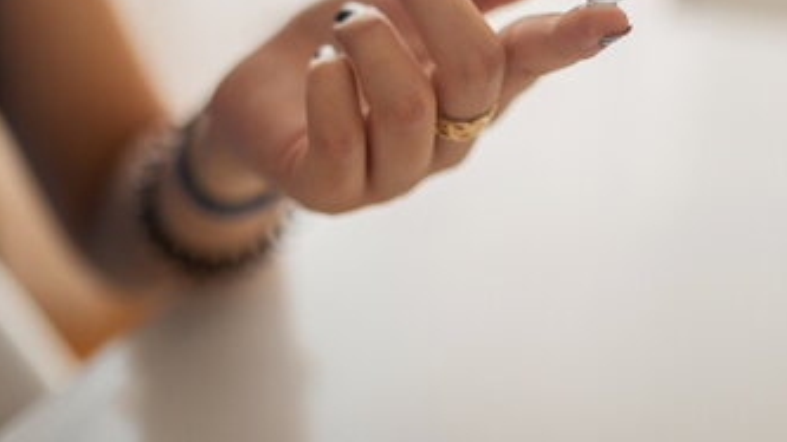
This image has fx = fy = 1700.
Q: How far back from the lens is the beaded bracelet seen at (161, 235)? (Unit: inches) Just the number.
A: 25.5
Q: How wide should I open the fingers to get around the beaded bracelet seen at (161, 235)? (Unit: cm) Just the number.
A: 6.1
